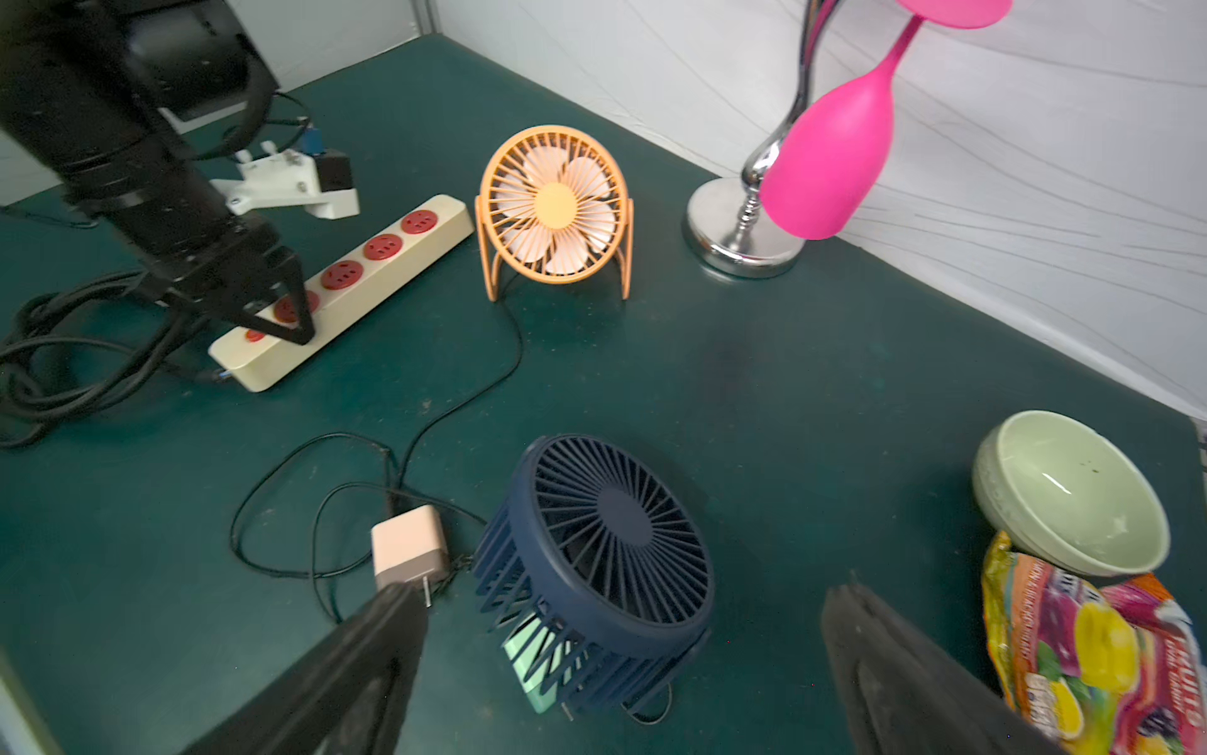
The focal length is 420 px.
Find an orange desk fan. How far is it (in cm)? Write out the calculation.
Position in the image: (555, 206)
Endpoints: (476, 214), (632, 211)
Size in the image = √((632 − 476)² + (214 − 211)²) = 156 px
Physical size ≈ 14.3 cm
Distance from the camera = focal length × physical size / size in the image = 420 × 14.3 / 156 = 38.5 cm
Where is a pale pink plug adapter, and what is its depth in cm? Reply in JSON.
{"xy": [408, 538], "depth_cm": 29.4}
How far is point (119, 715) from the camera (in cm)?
25.0
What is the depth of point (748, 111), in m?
0.539
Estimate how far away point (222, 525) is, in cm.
30.9
